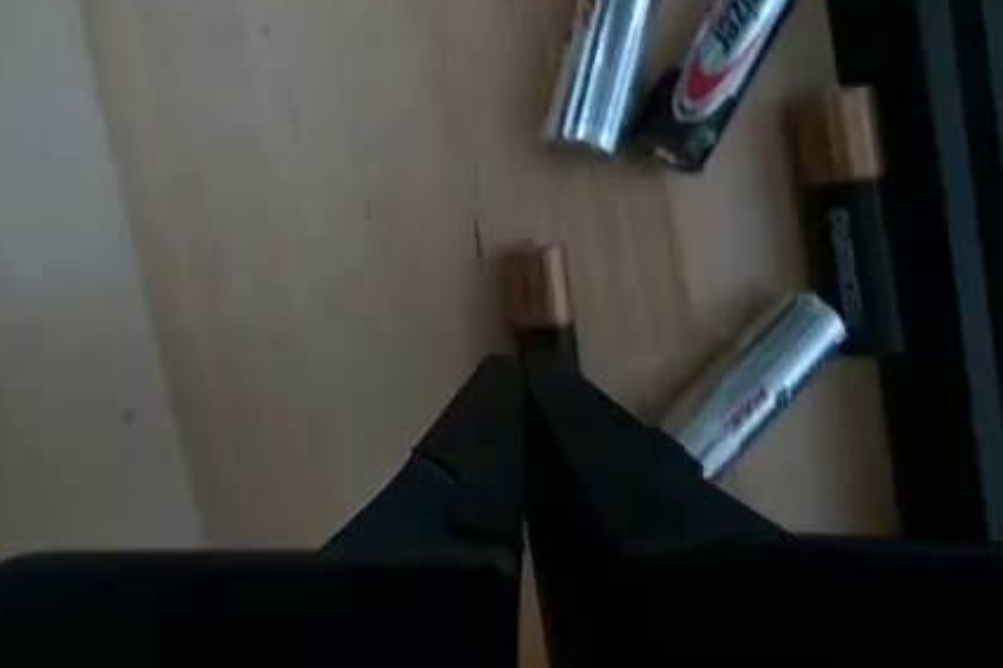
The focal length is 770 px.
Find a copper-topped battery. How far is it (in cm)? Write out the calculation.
Location: (836, 126)
Edges: (832, 92), (842, 183)
Size in pixels = √((842 - 832)² + (183 - 92)²) = 92 px
Actual size ≈ 1.6 cm
Depth = focal length · actual size / size in pixels = 770 · 1.6 / 92 = 13.4 cm
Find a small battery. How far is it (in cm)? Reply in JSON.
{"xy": [595, 95], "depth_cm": 12.4}
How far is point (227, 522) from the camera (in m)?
0.125
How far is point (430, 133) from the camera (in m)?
0.130
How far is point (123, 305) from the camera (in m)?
0.121
